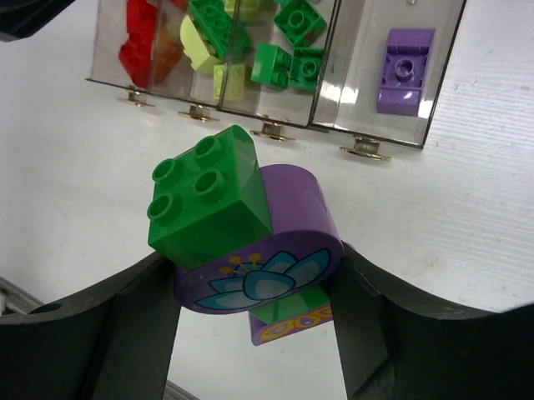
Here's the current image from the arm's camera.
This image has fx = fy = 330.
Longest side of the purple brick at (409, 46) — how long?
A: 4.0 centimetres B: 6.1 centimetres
B
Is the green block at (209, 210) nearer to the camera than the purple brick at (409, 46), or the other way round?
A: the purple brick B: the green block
B
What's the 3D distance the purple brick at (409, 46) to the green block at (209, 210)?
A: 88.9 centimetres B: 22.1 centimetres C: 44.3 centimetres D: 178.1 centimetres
B
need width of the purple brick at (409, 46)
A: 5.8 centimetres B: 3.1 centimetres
B
